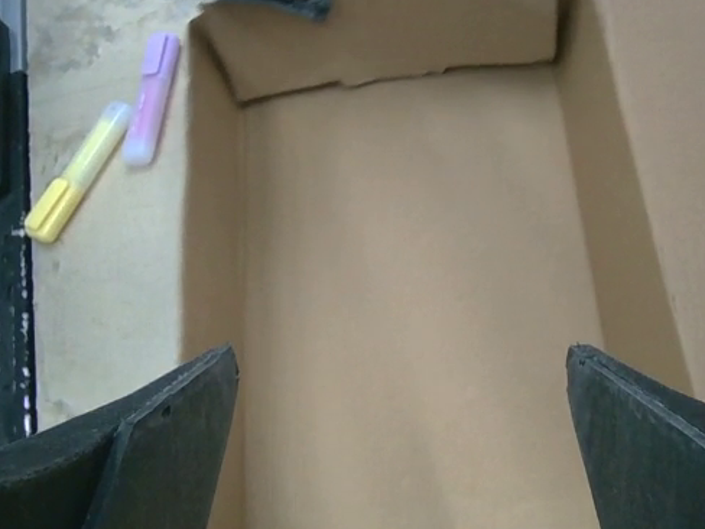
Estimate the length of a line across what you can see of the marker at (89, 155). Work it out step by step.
Physical size ≈ 12.0 cm
Edges: (34, 239), (124, 103)
Apparent size = √((124 - 34)² + (239 - 103)²) = 163 px
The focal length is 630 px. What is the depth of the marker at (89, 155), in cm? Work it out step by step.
Distance = focal length · physical size / apparent size = 630 · 12.0 / 163 = 46.4 cm
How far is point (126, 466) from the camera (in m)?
0.089
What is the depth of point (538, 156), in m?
0.357
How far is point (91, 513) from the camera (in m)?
0.080
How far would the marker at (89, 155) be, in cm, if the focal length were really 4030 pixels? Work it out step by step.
Distance = focal length · physical size / apparent size = 4030 · 12.0 / 163 = 296.7 cm
